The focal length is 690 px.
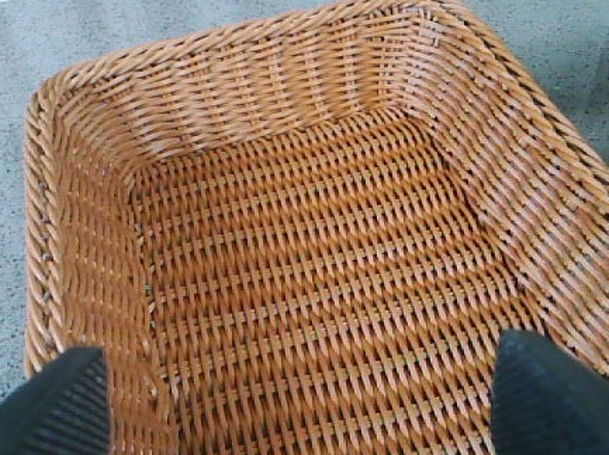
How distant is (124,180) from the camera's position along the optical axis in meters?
0.387

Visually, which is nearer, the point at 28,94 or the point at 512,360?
the point at 512,360

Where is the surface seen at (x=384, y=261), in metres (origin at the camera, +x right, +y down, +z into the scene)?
(0.040, 0.017, 0.345)

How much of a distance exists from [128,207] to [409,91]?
0.578 feet

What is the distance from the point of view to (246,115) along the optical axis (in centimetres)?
40.3

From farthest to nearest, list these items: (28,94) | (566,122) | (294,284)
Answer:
(28,94), (294,284), (566,122)

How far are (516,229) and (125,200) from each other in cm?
20.6

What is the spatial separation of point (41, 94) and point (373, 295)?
19.9cm

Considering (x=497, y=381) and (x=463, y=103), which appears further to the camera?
(x=463, y=103)

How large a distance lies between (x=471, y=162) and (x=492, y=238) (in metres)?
0.044

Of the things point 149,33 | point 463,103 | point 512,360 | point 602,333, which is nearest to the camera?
point 512,360

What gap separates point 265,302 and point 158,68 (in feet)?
0.480

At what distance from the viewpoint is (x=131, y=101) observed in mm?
386

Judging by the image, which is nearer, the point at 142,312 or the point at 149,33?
the point at 142,312

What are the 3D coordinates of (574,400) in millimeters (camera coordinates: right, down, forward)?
(34, 22, 88)

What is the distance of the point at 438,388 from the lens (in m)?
0.299

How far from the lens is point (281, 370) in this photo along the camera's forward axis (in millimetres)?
312

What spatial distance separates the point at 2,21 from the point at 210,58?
24.4cm

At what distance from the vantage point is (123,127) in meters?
0.390

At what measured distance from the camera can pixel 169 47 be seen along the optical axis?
379 millimetres

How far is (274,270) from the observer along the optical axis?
34.5 cm

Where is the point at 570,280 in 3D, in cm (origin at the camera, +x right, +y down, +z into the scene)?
(11.6, 2.3, 30.2)

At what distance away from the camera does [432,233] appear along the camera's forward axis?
13.96 inches
